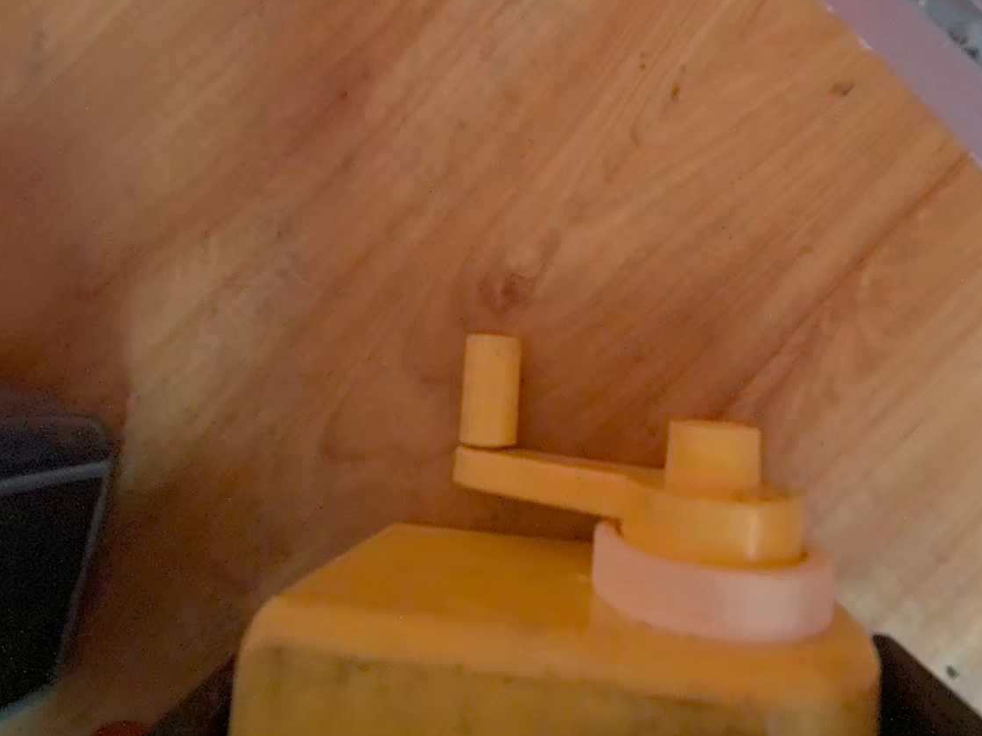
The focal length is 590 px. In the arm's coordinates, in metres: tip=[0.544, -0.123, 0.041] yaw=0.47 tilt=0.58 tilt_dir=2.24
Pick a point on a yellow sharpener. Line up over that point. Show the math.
Yellow sharpener: pixel (548, 732)
Spot straight below the gripper: (576, 674)
Gap right in the picture ≈ 0.001 m
Gap up in the picture ≈ 0.006 m, ignoring height (the point only appears below the landing spot because of the viewpoint)
Picture right, in the arm's axes = (cos(yaw), sin(yaw)) = (cos(0.47), sin(0.47)) = (0.892, 0.453)
Picture up, in the arm's axes = (-sin(yaw), cos(yaw)) = (-0.453, 0.892)
Move = gap right * picture right + gap up * picture up = 0.001 * (0.892, 0.453) + 0.006 * (-0.453, 0.892) = (-0.002, 0.006) m
New position = tip + move = (0.544, -0.123) + (-0.002, 0.006) = (0.542, -0.117) m
Length of the move = sqrt((-0.002)^2 + 0.006^2) = 0.006 m
Lined up already (within 0.02 m)? 0.006 < 0.02, so yes
